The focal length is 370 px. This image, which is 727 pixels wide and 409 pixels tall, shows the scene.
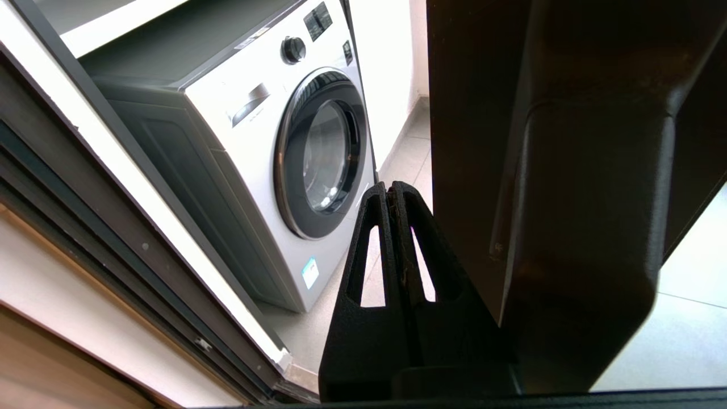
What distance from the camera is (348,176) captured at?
120.7 centimetres

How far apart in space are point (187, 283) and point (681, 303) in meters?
1.33

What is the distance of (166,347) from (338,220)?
0.58 metres

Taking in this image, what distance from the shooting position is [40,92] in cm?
45.0

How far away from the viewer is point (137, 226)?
1.965 feet

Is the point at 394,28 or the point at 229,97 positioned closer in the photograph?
the point at 229,97

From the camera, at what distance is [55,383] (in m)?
0.79

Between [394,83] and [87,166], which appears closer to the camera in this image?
[87,166]

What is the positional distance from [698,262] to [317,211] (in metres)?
1.20

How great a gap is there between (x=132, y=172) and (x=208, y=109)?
19.4cm

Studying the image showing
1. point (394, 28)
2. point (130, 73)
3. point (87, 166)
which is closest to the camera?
point (87, 166)

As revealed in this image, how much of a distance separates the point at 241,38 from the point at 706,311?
1.44m

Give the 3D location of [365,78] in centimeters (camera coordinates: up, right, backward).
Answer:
(44.6, 1.0, -129.0)

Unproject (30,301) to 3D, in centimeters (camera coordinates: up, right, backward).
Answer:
(-13.3, -45.8, -50.3)

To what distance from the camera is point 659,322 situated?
40.80 inches

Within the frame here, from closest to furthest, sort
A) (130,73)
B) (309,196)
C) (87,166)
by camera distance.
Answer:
(87,166) < (130,73) < (309,196)

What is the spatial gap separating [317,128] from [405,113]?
81.9cm

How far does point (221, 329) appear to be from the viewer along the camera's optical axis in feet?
2.69

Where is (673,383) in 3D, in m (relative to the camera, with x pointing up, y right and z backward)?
(-0.465, 0.816, -0.943)

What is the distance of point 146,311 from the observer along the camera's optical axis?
2.119ft

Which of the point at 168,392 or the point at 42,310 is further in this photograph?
the point at 168,392

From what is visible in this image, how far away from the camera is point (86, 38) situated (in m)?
0.65

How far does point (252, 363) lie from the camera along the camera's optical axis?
3.124 feet
